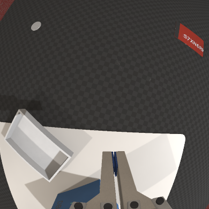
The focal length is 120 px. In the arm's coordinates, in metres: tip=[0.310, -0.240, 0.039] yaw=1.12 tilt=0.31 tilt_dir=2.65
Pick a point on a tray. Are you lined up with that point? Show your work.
Tray: pixel (37, 145)
Spot straight below the gripper: (106, 131)
Offset right in the image ≈ -0.124 m
Offset up in the image ≈ -0.026 m
Image right, in the arm's axes = (cos(yaw), sin(yaw)) = (cos(1.12), sin(1.12)) = (0.436, 0.900)
Image up, in the arm's axes = (-sin(yaw), cos(yaw)) = (-0.900, 0.436)
Move = offset right × image right + offset up × image up = -0.124 × (0.436, 0.900) + (-0.026) × (-0.900, 0.436) = (-0.031, -0.123) m
Target = tip + move = (0.310, -0.240) + (-0.031, -0.123) = (0.279, -0.363) m
Distance to move = √((-0.031)² + (-0.123)²) = 0.127 m
Lined up (within 0.02 m)? 0.127 ≥ 0.02, so no
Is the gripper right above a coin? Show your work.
Coin: pixel (36, 25)
Spot straight below the gripper: (106, 131)
Offset right in the image ≈ -0.140 m
Offset up in the image ≈ 0.212 m
Image right, in the arm's axes = (cos(yaw), sin(yaw)) = (cos(1.12), sin(1.12)) = (0.436, 0.900)
Image up, in the arm's axes = (-sin(yaw), cos(yaw)) = (-0.900, 0.436)
Move = offset right × image right + offset up × image up = -0.140 × (0.436, 0.900) + 0.212 × (-0.900, 0.436) = (-0.252, -0.034) m
Target = tip + move = (0.310, -0.240) + (-0.252, -0.034) = (0.058, -0.274) m
Distance to move = √((-0.252)² + (-0.034)²) = 0.254 m
Lined up (within 0.02 m)? 0.254 ≥ 0.02, so no
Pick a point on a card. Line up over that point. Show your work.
Card: pixel (189, 38)
Spot straight below the gripper: (106, 131)
Offset right in the image ≈ 0.186 m
Offset up in the image ≈ 0.200 m
Image right, in the arm's axes = (cos(yaw), sin(yaw)) = (cos(1.12), sin(1.12)) = (0.436, 0.900)
Image up, in the arm's axes = (-sin(yaw), cos(yaw)) = (-0.900, 0.436)
Move = offset right × image right + offset up × image up = 0.186 × (0.436, 0.900) + 0.200 × (-0.900, 0.436) = (-0.099, 0.255) m
Target = tip + move = (0.310, -0.240) + (-0.099, 0.255) = (0.211, 0.015) m
Distance to move = √((-0.099)² + 0.255²) = 0.274 m
Already lined up (within 0.02 m)? 0.274 ≥ 0.02, so no
